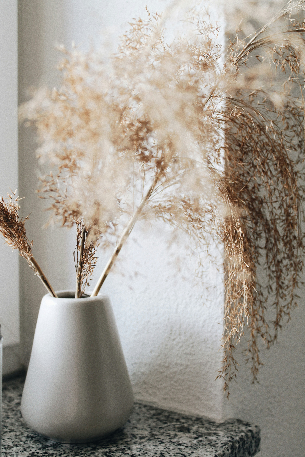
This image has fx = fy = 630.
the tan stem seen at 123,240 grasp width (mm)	8
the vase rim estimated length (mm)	87
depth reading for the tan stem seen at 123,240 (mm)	822
